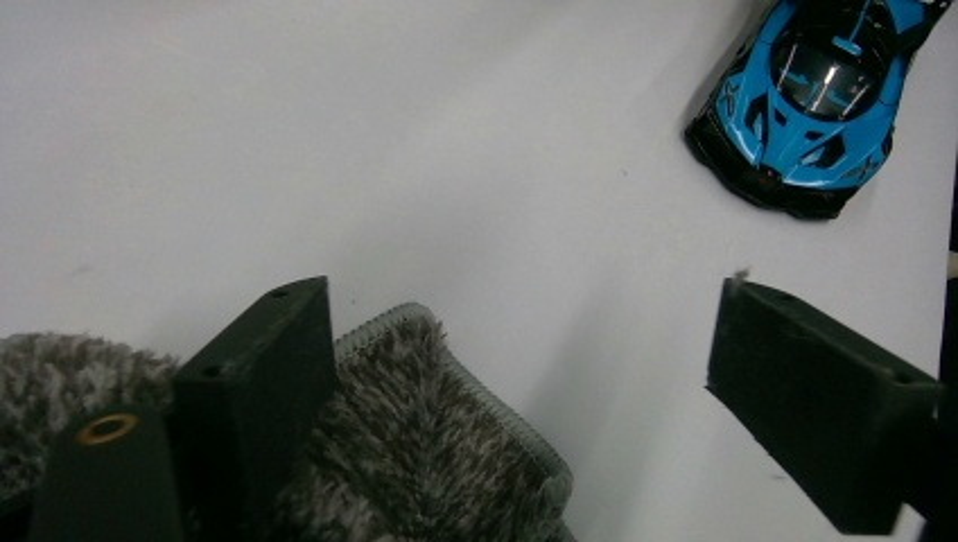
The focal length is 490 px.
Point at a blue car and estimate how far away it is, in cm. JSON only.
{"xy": [789, 129], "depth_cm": 18.3}
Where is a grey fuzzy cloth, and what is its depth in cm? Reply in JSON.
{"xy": [428, 468], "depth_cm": 10.5}
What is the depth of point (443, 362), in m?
0.141
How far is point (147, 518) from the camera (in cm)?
4.6
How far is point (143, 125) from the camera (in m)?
0.175
